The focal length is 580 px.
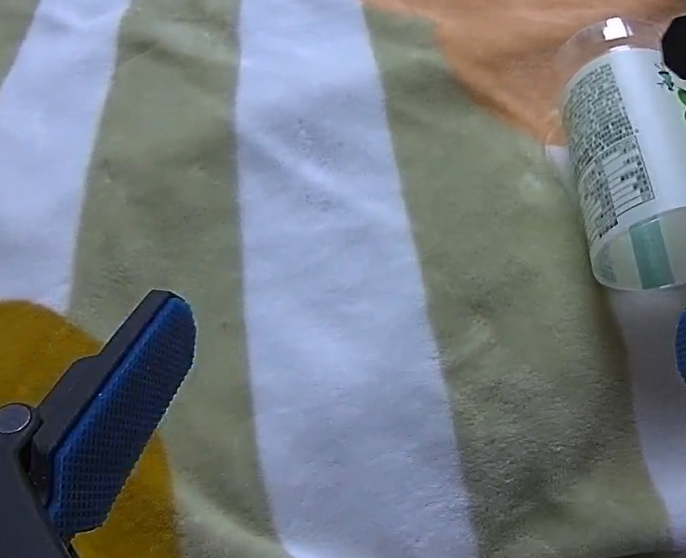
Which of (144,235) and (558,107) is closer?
(144,235)

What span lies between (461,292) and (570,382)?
2.16 inches

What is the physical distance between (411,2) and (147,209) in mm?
182

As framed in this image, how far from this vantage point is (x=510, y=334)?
8.39 inches

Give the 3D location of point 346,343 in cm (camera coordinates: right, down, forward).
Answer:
(0.1, 2.4, 21.3)

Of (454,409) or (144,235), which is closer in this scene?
(454,409)

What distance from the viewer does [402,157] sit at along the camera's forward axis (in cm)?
24.7

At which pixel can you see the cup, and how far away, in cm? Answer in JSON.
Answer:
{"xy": [652, 162], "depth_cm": 17.7}

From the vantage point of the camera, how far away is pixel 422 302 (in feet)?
0.719

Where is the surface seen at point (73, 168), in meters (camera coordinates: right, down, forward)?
(-0.128, -0.044, 0.247)

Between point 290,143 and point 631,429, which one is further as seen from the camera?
point 290,143

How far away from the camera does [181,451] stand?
0.645ft

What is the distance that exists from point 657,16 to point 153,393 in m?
0.333

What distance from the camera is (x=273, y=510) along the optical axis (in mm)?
191

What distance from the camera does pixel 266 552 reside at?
183 mm

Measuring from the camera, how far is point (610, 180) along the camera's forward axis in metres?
0.187

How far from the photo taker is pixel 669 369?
0.669 feet

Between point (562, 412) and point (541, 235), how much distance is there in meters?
0.075
